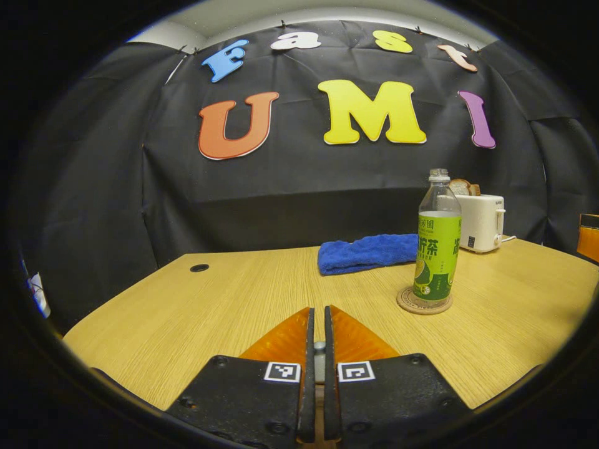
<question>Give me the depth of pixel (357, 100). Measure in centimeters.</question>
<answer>52.6</answer>
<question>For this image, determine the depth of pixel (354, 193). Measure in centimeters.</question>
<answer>55.5</answer>
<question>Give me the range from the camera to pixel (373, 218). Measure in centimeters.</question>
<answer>56.5</answer>
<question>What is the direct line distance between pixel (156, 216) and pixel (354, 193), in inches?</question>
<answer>28.3</answer>
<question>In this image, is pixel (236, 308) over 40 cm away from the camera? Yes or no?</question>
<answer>no</answer>
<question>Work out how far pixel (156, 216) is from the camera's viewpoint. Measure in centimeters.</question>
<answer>62.3</answer>
